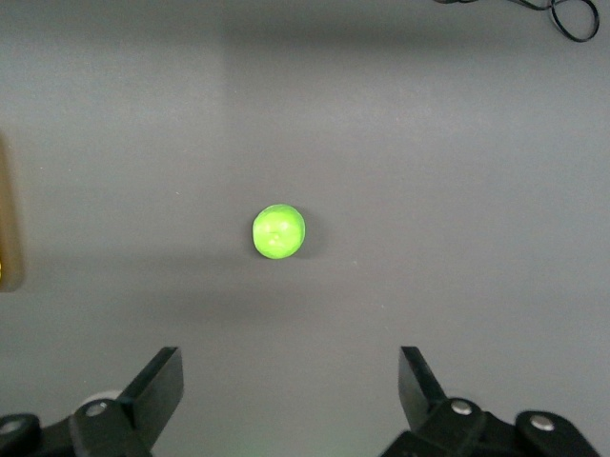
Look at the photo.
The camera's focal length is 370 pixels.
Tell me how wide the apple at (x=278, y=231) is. Approx. 7.5 cm
